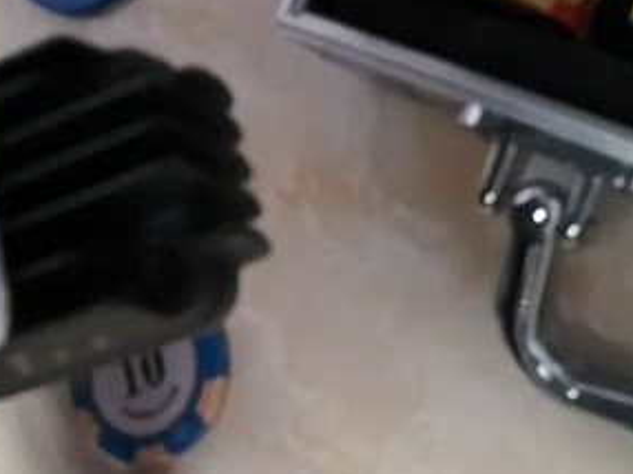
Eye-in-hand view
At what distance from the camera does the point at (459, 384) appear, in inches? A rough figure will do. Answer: 8 inches
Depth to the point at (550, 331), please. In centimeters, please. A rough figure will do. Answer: 19 centimeters
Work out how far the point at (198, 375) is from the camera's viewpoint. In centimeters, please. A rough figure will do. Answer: 23 centimeters
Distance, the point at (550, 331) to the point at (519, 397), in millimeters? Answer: 18 millimeters
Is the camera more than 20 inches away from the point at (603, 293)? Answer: no
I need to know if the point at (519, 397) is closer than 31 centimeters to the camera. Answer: yes
